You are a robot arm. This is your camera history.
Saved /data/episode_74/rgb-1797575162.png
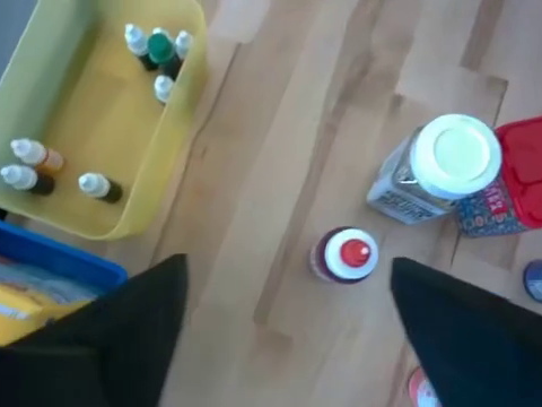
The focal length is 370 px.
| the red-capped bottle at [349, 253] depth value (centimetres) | 19 |
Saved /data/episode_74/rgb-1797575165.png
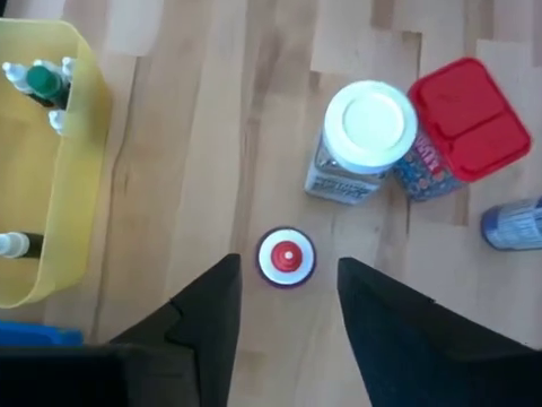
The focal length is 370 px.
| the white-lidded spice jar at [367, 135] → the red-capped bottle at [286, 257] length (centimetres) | 7 |
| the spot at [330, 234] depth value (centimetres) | 28 |
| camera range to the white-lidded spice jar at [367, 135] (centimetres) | 18 |
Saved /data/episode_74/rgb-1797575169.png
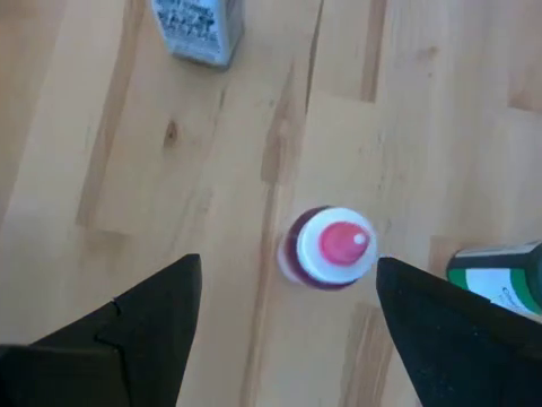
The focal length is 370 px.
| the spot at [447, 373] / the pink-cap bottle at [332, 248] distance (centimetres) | 6 |
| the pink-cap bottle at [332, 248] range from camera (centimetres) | 13 |
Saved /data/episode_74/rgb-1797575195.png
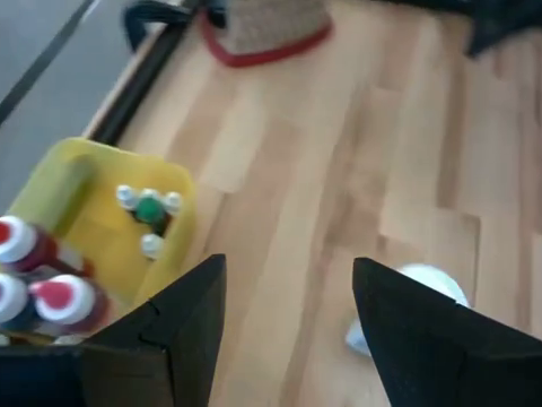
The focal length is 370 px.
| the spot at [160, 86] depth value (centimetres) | 41 |
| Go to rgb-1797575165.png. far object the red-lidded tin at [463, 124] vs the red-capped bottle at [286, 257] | red-lidded tin |
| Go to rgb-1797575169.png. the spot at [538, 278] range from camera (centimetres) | 15 |
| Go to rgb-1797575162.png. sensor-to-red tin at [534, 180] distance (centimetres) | 22 |
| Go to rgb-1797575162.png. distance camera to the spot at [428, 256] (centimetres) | 29 |
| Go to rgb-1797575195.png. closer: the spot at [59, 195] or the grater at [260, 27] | spot at [59, 195] |
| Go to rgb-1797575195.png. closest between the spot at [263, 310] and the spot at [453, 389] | spot at [453, 389] |
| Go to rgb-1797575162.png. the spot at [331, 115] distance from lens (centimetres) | 32 |
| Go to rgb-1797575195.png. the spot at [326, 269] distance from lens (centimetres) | 32 |
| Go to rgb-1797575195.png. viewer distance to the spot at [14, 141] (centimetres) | 141 |
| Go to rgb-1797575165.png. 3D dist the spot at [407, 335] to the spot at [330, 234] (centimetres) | 21 |
